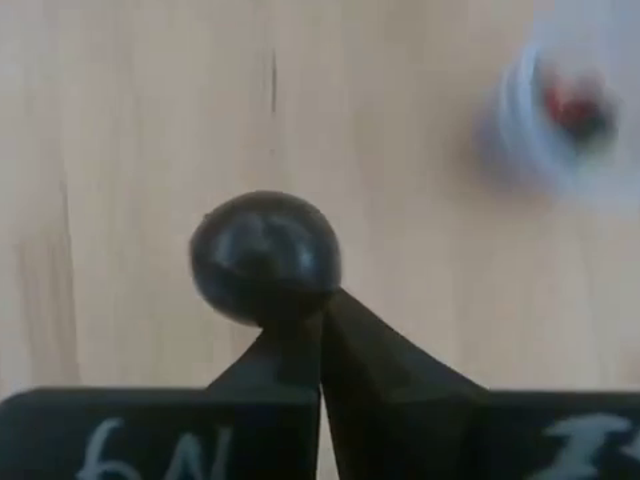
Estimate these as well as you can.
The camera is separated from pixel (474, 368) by 283 millimetres.
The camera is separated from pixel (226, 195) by 262 millimetres.
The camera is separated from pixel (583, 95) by 260 millimetres.
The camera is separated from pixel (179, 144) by 260 millimetres.
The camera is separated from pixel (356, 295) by 273 millimetres.
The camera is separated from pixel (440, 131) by 291 millimetres.
